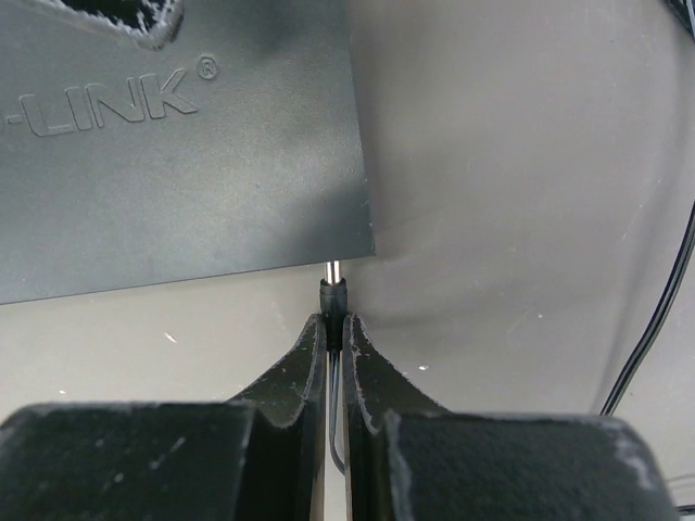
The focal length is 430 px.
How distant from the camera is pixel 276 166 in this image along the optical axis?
0.360 feet

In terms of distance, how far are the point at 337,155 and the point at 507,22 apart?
6.5 cm

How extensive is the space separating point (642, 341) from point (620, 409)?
0.029 m

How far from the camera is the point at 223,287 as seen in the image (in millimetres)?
148

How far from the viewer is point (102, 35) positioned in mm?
102

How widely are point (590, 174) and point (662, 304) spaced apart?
0.055m

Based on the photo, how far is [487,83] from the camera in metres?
0.126

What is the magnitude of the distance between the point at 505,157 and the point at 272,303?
91mm

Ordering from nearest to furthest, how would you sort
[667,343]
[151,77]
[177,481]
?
[177,481] → [151,77] → [667,343]

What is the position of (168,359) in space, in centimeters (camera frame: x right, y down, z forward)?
(-6.6, 3.5, 15.7)

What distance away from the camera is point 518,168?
133mm

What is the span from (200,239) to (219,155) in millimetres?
23

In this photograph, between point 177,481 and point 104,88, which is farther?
point 104,88

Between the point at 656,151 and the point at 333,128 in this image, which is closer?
the point at 333,128

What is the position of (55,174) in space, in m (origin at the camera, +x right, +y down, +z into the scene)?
(-0.078, -0.024, 0.112)

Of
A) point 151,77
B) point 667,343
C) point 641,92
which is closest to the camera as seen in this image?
point 151,77

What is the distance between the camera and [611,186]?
0.440 ft

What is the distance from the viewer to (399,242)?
14.1 cm

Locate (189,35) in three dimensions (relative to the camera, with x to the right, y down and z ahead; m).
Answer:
(-0.038, -0.055, 0.101)

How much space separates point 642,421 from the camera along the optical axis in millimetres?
161

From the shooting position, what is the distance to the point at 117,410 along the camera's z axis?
0.033m

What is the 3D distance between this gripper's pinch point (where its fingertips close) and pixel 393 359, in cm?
2.6

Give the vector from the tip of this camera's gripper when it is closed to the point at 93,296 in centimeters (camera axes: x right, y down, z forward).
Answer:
(-8.6, -0.9, 0.1)

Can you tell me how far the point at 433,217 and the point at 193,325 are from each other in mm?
92

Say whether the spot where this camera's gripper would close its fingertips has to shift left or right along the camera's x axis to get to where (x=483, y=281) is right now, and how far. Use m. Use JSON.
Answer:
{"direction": "right", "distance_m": 0.050}

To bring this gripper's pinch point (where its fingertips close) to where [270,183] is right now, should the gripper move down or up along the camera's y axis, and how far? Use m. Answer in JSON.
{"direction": "up", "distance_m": 0.041}

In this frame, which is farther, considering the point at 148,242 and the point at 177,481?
the point at 148,242
